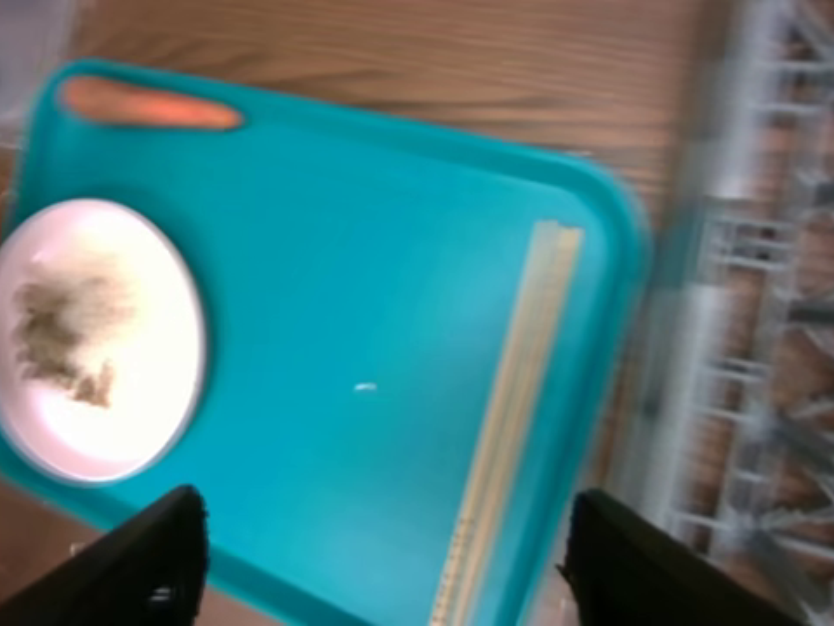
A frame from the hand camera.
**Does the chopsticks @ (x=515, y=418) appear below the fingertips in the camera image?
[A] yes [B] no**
[B]

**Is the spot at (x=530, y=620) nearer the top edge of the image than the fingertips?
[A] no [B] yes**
[A]

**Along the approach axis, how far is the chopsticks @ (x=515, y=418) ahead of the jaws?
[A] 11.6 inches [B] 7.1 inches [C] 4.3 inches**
[B]

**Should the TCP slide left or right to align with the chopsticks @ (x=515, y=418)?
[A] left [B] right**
[B]

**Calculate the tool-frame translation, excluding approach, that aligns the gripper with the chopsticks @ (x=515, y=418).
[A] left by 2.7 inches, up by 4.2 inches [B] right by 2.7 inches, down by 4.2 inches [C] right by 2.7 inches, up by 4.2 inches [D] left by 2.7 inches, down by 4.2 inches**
[B]

